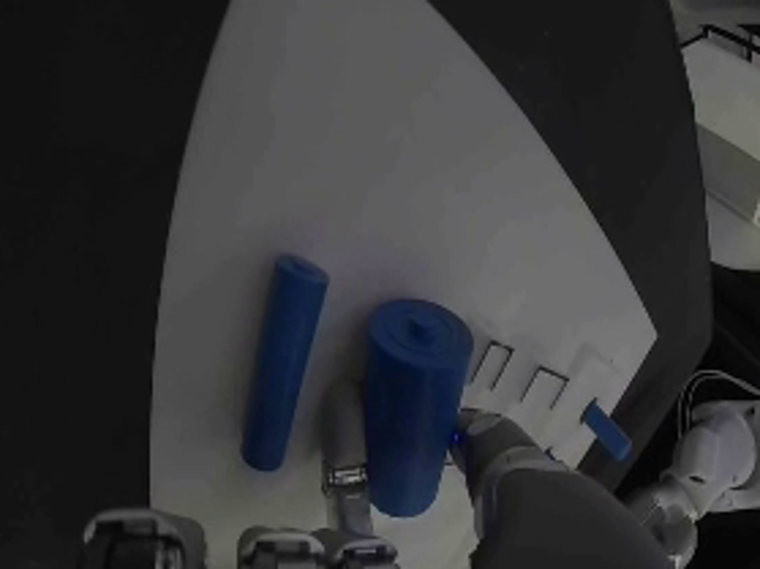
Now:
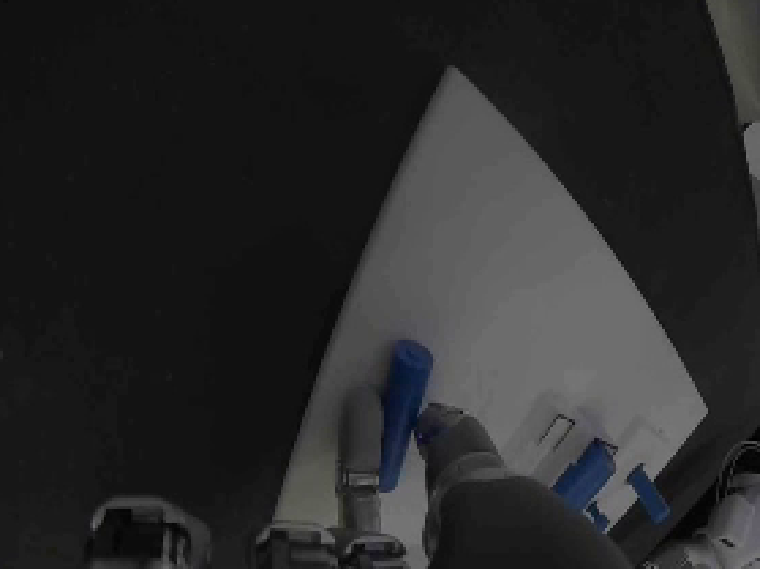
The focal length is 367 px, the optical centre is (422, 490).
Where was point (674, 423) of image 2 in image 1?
[624, 351]
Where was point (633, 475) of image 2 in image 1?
[587, 412]
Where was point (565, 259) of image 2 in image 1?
[476, 145]
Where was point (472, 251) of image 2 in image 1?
[350, 138]
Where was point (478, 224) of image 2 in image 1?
[352, 101]
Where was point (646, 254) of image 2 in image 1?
[576, 143]
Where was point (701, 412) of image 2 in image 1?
[651, 337]
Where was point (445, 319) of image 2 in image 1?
[326, 234]
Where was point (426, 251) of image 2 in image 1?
[286, 144]
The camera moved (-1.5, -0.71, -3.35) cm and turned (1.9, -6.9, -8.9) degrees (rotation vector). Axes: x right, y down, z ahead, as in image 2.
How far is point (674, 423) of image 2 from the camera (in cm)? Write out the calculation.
In image 1: (624, 351)
Lens distortion: too large to triangulate
Depth ≈ 29.0 cm
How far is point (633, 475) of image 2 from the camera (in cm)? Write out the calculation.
In image 1: (587, 412)
Lens distortion: too large to triangulate
Depth ≈ 28.9 cm
